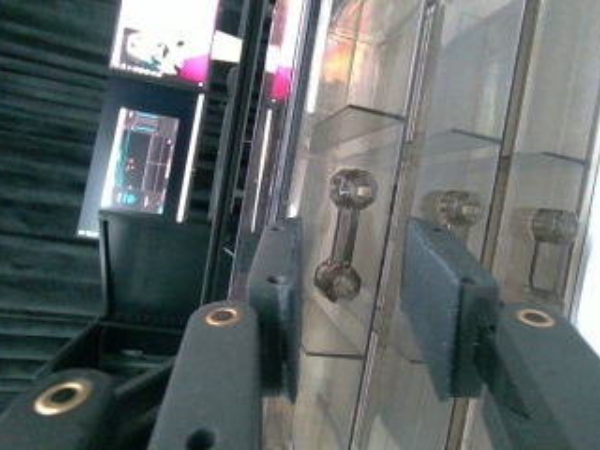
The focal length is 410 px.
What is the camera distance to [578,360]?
60mm

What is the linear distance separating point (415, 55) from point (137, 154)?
1.53 m

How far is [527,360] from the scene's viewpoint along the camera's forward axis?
5.9 centimetres

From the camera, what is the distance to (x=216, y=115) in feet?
5.15

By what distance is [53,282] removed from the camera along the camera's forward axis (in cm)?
177.6

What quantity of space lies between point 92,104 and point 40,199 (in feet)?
1.49

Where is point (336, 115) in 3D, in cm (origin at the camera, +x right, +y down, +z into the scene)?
(1.0, -2.9, 10.8)

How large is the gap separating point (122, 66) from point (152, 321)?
0.91m

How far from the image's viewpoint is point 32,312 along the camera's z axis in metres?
1.77

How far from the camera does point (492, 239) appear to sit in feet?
0.41

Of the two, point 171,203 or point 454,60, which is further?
point 171,203

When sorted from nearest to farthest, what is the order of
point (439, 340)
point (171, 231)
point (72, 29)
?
point (439, 340)
point (171, 231)
point (72, 29)

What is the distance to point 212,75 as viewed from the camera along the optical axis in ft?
4.91

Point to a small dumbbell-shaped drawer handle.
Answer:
(342, 233)

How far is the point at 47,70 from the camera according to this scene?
66.29 inches

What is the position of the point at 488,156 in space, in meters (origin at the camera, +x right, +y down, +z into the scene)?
(0.059, -0.021, 0.123)

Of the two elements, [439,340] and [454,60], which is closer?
[439,340]

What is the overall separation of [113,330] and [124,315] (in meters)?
0.08
